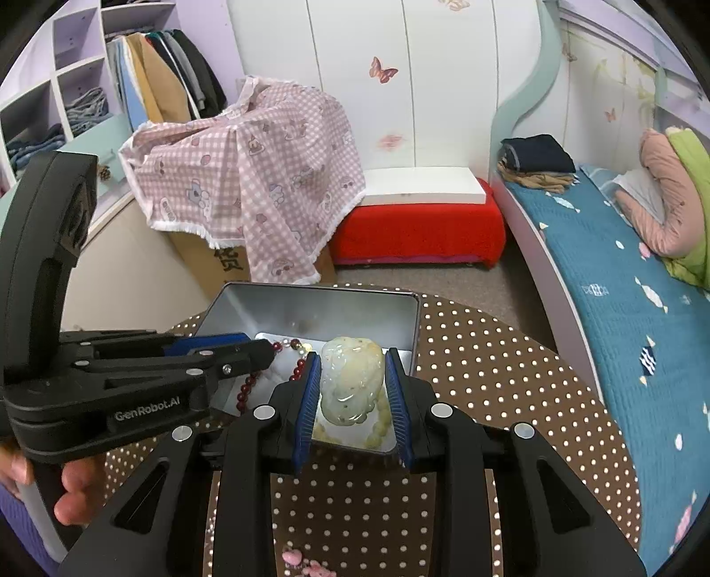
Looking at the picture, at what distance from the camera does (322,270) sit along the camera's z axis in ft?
3.56

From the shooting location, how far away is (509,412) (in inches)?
6.28

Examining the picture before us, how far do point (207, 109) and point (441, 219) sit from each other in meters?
1.13

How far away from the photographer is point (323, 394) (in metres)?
0.12

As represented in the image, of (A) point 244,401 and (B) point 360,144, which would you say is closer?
(A) point 244,401

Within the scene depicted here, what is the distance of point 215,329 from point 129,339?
0.07m

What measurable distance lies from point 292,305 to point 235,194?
53.4 cm

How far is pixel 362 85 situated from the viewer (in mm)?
967

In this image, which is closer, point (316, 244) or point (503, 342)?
point (503, 342)

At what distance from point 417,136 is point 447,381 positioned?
4.147 feet

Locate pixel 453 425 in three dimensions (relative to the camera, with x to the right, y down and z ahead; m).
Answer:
(0.029, 0.037, 0.067)

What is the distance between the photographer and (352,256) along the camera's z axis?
1247 millimetres

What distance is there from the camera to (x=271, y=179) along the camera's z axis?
2.090 ft

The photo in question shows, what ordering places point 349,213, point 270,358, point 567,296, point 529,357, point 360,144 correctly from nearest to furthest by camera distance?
point 270,358, point 529,357, point 567,296, point 349,213, point 360,144

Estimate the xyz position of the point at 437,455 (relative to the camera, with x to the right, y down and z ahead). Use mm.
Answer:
(23, 43, 62)

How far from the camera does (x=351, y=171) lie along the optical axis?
1050mm

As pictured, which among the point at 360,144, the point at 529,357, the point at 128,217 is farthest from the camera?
the point at 360,144

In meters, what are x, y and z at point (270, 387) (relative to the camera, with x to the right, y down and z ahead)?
(-0.063, 0.073, 0.204)

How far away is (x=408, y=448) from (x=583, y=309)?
0.73 meters

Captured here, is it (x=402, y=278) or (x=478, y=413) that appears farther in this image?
(x=402, y=278)

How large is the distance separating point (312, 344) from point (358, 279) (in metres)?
1.09

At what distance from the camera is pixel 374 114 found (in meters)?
1.07

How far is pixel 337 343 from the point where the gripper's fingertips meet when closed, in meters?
0.01

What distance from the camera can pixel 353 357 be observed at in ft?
0.41

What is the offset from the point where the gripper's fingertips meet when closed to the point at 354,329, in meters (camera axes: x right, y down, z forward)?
(0.002, -0.012, 0.069)

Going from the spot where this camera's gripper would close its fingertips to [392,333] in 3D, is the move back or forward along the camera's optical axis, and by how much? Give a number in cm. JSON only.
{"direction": "forward", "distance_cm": 6.1}

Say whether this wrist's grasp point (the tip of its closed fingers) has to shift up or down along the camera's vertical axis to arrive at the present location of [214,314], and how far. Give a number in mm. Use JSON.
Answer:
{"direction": "up", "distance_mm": 23}
